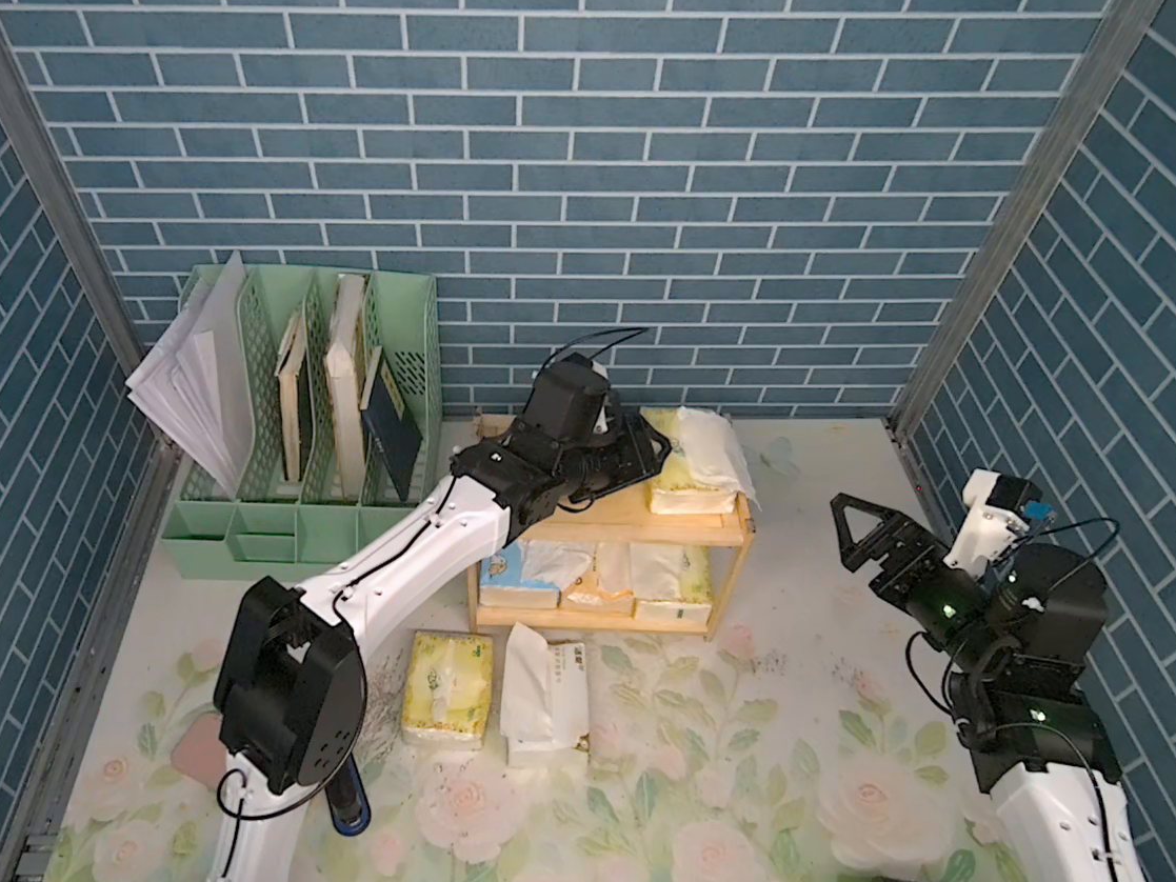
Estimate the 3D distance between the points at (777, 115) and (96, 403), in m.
0.95
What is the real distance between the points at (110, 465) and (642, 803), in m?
0.86
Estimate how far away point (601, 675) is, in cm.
95.8
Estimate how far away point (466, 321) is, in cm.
113.1
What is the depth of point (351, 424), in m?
1.00
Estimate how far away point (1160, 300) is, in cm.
78.9
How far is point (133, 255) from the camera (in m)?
1.04
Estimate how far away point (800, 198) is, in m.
0.98
